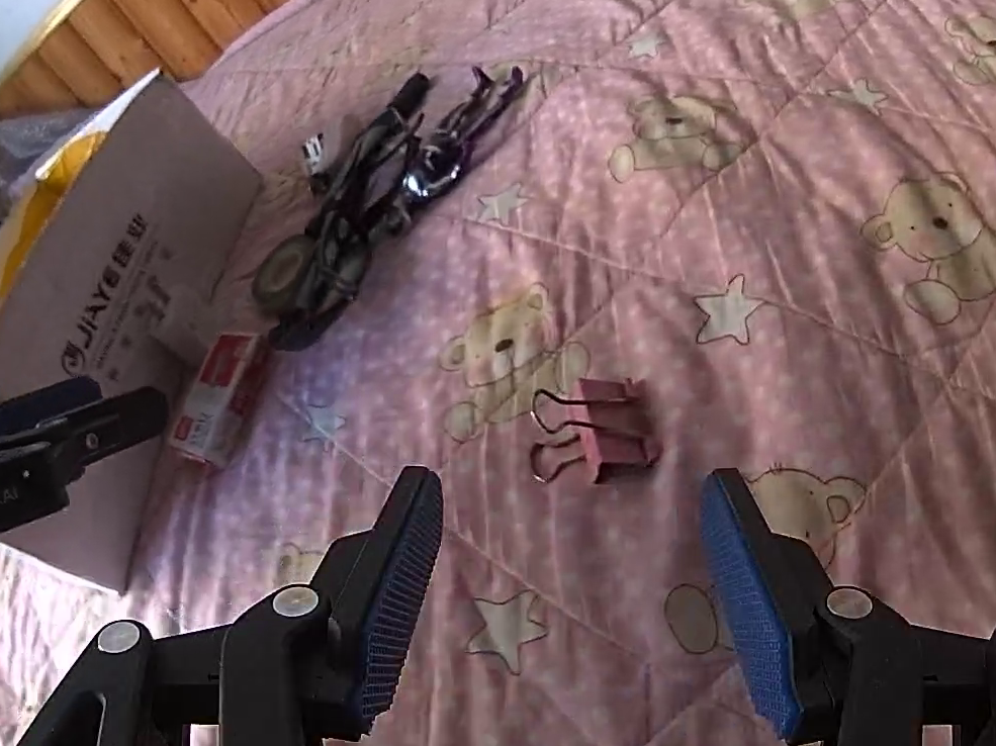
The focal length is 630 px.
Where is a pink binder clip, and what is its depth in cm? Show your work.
Location: (613, 437)
Endpoints: (594, 482), (596, 380)
Span in pixels = √((596 - 594)² + (482 - 380)²) = 102 px
Physical span ≈ 3.4 cm
Depth = focal length · physical span / span in pixels = 630 · 3.4 / 102 = 21.0 cm
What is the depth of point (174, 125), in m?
0.334
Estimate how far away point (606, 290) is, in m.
0.238
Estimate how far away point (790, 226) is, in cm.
22.1
